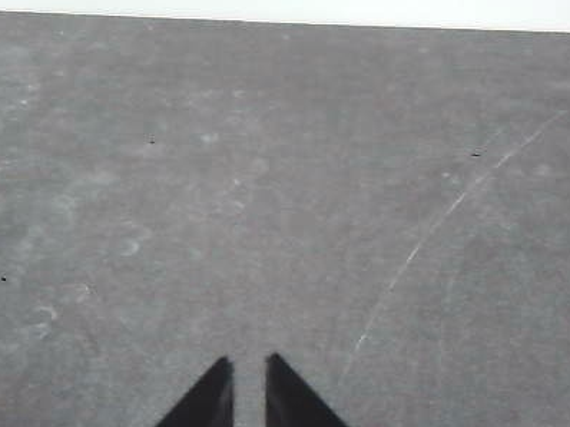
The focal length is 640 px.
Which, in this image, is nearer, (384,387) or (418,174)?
(384,387)

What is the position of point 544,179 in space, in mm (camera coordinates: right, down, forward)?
(171, -22, 438)

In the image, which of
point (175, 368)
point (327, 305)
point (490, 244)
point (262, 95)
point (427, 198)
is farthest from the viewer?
point (262, 95)

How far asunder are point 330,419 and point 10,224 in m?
0.308

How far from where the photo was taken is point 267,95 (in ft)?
1.745

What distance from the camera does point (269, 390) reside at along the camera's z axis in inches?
4.20

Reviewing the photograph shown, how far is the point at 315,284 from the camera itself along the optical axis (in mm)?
331

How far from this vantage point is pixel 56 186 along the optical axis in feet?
1.289

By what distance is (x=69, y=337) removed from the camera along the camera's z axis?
28.6 cm

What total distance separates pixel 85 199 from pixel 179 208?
5.8cm

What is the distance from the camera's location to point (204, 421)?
0.094 metres

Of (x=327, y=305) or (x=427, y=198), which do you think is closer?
(x=327, y=305)

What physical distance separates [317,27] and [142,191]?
0.364 m

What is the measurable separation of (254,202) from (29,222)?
131mm

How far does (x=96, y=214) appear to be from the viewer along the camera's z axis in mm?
371

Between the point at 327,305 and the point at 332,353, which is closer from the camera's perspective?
the point at 332,353

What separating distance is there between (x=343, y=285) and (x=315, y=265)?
0.067ft

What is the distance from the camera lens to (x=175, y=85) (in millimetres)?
539

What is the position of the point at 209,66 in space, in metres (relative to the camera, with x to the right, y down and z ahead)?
(-0.068, -0.132, 0.579)

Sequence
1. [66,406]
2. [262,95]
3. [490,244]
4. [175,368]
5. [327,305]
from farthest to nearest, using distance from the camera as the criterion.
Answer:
[262,95], [490,244], [327,305], [175,368], [66,406]

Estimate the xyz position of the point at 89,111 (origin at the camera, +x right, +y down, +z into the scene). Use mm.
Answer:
(-150, -79, 488)

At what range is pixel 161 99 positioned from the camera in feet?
1.687

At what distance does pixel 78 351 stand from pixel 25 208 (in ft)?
0.416
